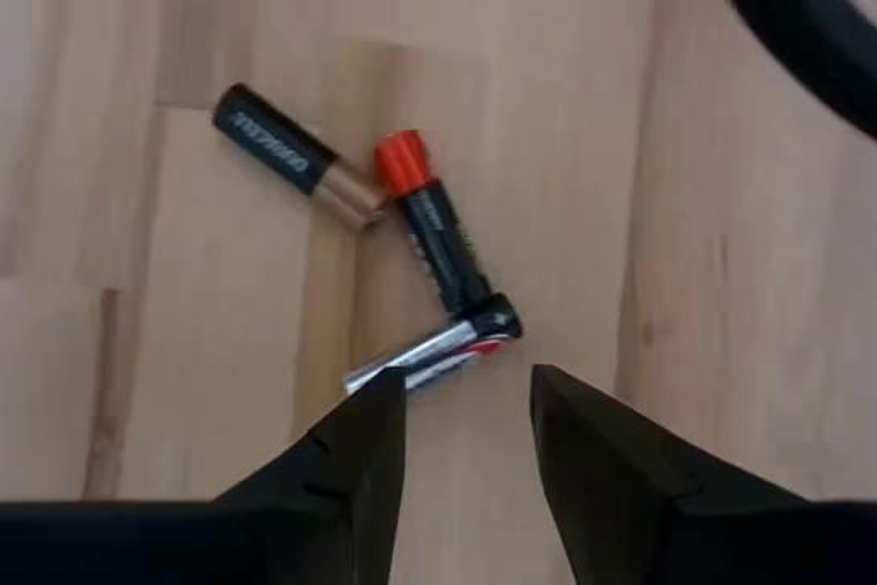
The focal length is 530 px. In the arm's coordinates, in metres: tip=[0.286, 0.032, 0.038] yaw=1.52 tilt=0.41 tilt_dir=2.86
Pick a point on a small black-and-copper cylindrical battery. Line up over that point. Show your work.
Small black-and-copper cylindrical battery: at (252, 122)
Spot straight below the gripper: (444, 376)
Offset right in the image ≈ -0.048 m
Offset up in the image ≈ 0.065 m
Image right, in the arm's axes = (cos(yaw), sin(yaw)) = (cos(1.52), sin(1.52)) = (0.051, 0.999)
Image up, in the arm's axes = (-sin(yaw), cos(yaw)) = (-0.999, 0.051)
Move = offset right · image right + offset up · image up = -0.048 · (0.051, 0.999) + 0.065 · (-0.999, 0.051) = (-0.067, -0.045) m
Goal = tip + move = (0.286, 0.032) + (-0.067, -0.045) = (0.219, -0.013) m
Distance to move = √((-0.067)² + (-0.045)²) = 0.081 m
Already lined up (within 0.02 m)? 0.081 ≥ 0.02, so no
